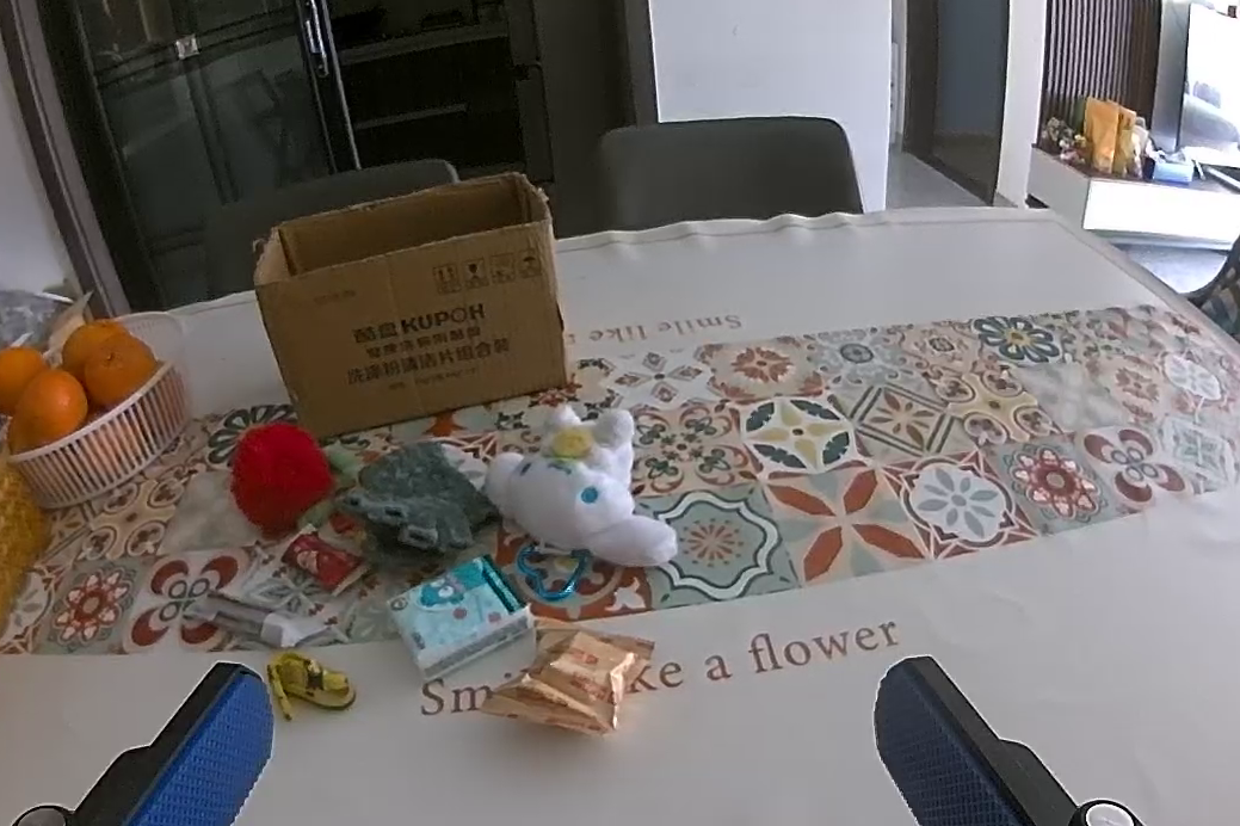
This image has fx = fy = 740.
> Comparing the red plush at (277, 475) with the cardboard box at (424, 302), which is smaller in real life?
the red plush
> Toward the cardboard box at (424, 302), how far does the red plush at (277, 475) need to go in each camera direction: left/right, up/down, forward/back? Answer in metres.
0.095 m right, then 0.130 m up, then 0.053 m forward
